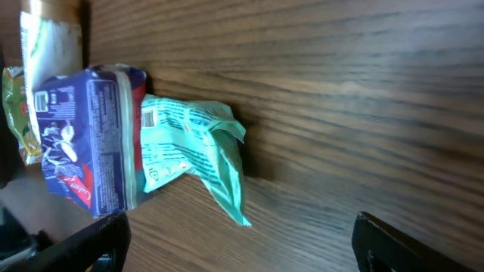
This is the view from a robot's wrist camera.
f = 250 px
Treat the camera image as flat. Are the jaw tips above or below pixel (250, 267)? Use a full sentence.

The jaw tips appear above pixel (250, 267) in the camera image.

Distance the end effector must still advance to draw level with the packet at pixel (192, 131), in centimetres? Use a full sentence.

The along-axis distance from the fingertips to the packet at pixel (192, 131) works out to 6.8 cm.

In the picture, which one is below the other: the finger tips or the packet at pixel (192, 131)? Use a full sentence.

The finger tips appear below the packet at pixel (192, 131) in the picture.

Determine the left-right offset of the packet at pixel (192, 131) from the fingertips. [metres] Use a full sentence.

The left/right gap between the gripper fingers and the packet at pixel (192, 131) measures 0.030 m to the left.

